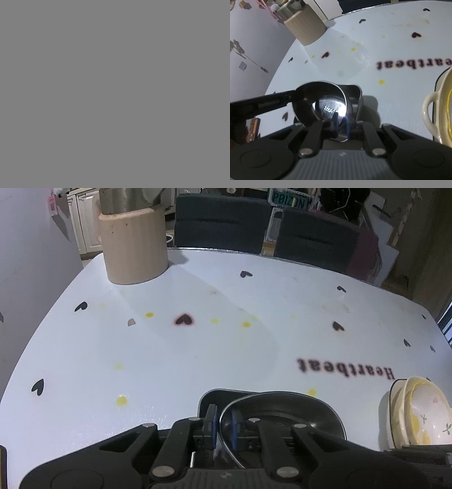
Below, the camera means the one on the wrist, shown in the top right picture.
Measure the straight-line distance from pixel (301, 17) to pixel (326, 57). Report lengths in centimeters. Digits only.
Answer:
20.9
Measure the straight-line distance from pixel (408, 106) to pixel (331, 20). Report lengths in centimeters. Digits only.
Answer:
54.8
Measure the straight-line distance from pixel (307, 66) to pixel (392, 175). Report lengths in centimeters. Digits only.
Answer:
42.9
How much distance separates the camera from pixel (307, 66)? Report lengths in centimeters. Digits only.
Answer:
42.4
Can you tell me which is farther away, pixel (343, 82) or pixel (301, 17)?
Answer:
pixel (301, 17)
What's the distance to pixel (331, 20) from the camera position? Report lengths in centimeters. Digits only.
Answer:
54.6
